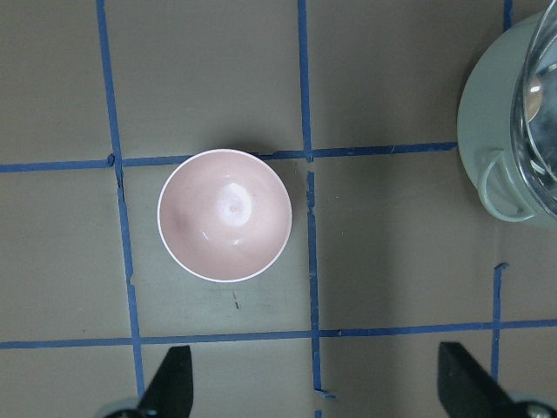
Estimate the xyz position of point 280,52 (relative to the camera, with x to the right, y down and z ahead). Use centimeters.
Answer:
(-0.2, -18.6, 48.3)

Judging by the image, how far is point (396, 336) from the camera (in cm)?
53.3

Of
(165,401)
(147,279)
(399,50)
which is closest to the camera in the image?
(165,401)

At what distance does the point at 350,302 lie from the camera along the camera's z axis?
0.527 m

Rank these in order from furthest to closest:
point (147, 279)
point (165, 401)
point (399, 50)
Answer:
1. point (147, 279)
2. point (399, 50)
3. point (165, 401)

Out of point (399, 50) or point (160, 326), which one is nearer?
point (399, 50)

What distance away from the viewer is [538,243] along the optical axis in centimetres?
51.4

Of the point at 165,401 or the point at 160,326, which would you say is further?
the point at 160,326

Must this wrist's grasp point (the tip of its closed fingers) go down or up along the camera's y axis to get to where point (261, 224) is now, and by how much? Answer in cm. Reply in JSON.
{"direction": "up", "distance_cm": 3.8}

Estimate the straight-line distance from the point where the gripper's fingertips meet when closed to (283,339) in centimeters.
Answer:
39.2

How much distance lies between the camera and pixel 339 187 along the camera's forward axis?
1.660 ft

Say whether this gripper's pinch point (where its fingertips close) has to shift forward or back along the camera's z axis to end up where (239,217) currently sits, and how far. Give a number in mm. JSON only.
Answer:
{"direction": "forward", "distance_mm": 344}

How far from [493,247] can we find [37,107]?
0.598m

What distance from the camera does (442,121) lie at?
493mm

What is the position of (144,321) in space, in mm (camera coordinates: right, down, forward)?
(-183, 150, 533)

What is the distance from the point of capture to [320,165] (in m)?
0.502

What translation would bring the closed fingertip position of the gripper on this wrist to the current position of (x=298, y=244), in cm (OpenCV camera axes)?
(0.8, -1.2, 35.6)

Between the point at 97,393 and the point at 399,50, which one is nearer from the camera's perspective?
the point at 399,50

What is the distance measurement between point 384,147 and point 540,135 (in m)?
0.167

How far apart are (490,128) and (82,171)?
18.67 inches

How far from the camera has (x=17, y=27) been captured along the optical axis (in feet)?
1.572

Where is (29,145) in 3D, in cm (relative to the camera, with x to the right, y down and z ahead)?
(-31.5, -7.8, 50.0)

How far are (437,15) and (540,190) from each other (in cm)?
24.0

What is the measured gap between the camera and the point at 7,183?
1.661ft

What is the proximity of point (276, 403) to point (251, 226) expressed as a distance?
0.248 m

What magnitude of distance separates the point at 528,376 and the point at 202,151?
526 mm

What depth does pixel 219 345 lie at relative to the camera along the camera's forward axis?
53.6 cm
